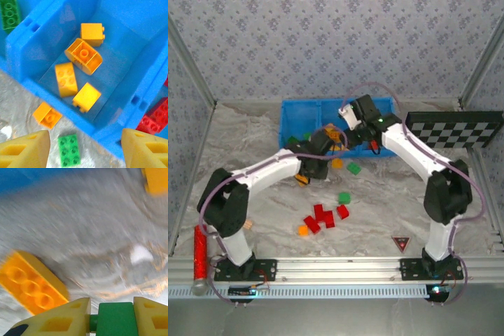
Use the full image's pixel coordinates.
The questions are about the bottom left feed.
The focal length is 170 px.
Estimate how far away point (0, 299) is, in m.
0.17
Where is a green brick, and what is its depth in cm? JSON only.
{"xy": [115, 327], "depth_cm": 7.1}
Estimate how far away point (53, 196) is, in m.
0.16
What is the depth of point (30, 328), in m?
0.06
